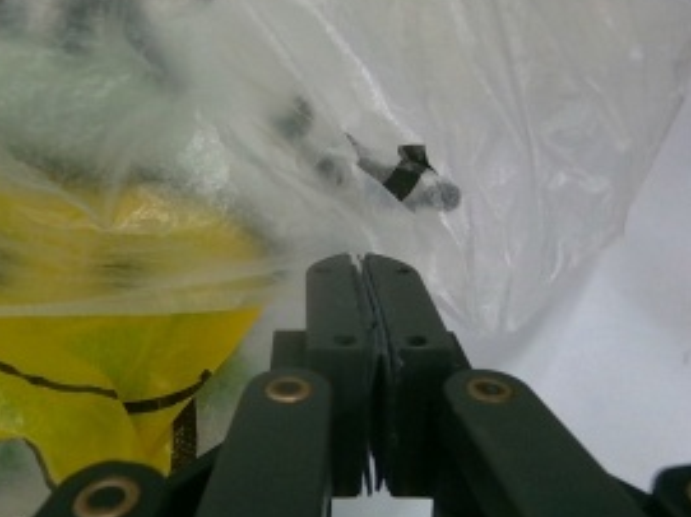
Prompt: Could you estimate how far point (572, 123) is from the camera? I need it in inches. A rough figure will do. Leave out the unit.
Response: 9

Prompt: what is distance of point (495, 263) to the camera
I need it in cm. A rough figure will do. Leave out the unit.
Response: 18

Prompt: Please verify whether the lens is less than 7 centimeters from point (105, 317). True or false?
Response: false

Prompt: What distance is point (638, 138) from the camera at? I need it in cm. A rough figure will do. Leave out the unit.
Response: 24

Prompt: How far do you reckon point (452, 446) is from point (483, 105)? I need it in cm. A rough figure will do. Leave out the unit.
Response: 17

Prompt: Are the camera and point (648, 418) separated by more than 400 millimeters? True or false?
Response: false

